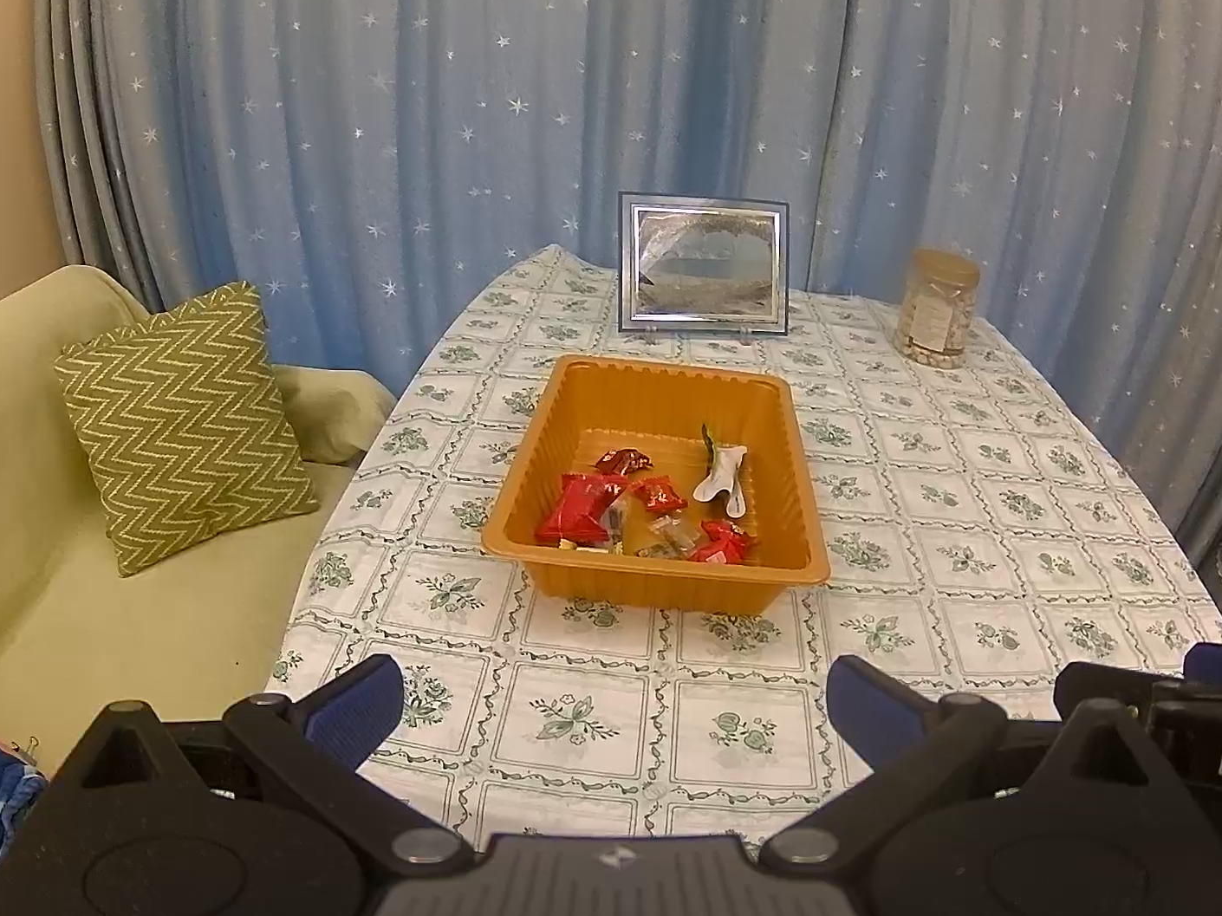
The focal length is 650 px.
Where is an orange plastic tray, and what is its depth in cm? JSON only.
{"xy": [596, 406], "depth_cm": 60.1}
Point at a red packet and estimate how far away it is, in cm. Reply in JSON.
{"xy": [587, 496], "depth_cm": 44.9}
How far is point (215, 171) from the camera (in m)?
0.930
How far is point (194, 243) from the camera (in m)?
1.029
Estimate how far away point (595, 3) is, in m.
0.758
